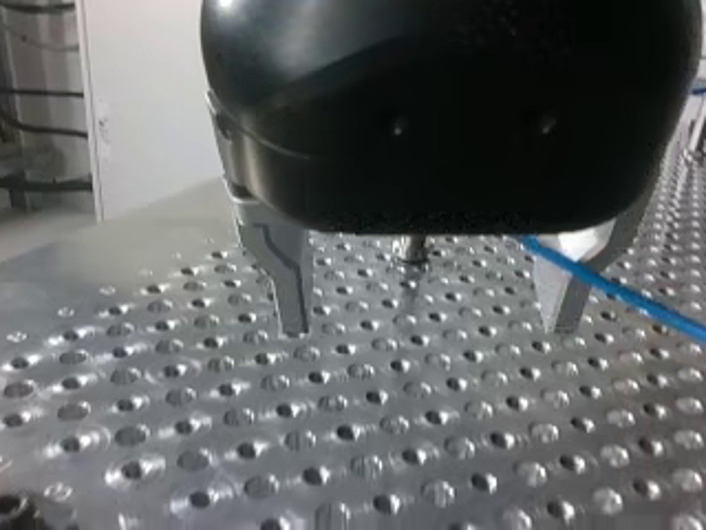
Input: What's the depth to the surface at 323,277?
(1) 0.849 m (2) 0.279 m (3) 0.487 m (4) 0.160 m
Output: 2
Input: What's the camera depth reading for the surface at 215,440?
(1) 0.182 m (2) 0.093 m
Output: 1
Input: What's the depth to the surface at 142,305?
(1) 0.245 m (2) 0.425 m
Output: 1
